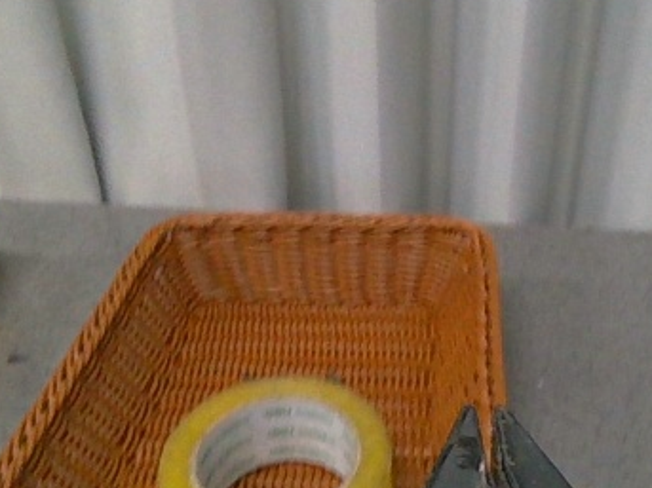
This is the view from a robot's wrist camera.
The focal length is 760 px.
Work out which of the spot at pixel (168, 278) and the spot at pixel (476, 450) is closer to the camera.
spot at pixel (476, 450)

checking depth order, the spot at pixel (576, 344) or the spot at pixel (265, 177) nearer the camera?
spot at pixel (576, 344)

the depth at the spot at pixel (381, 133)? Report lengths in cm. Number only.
64.3

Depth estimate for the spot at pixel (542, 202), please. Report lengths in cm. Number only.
68.1

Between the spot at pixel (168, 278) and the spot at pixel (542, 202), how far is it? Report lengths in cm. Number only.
34.2

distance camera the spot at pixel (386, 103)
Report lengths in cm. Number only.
63.0

